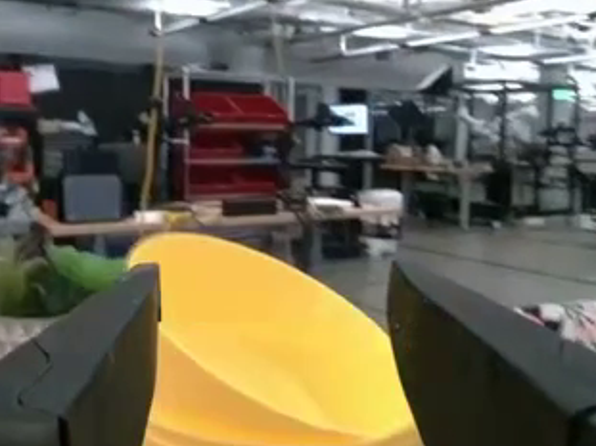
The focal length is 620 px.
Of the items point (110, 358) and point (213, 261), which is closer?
point (110, 358)

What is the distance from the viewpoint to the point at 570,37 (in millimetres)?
5754

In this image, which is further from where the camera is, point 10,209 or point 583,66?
point 583,66

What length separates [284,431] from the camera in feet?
0.603

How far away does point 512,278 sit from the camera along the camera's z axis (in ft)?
15.052

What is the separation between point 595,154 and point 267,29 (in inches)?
119.12

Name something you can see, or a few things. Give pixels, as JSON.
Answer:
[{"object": "speckled bowl", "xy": [2, 337]}]

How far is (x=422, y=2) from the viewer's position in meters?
5.499

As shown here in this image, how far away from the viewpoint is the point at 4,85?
7.524ft

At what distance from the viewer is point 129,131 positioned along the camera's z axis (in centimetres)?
488.5

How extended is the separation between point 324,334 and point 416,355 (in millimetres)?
178

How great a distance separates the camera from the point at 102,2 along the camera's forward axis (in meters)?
5.059

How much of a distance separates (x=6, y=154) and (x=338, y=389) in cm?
230.1

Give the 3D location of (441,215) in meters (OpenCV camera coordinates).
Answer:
(1.358, -0.085, 6.275)

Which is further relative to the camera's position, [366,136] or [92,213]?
[366,136]

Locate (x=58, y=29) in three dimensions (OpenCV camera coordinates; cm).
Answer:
(-201.4, -162.7, 491.7)

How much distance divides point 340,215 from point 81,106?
104.58 inches

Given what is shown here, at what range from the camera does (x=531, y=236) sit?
19.269ft
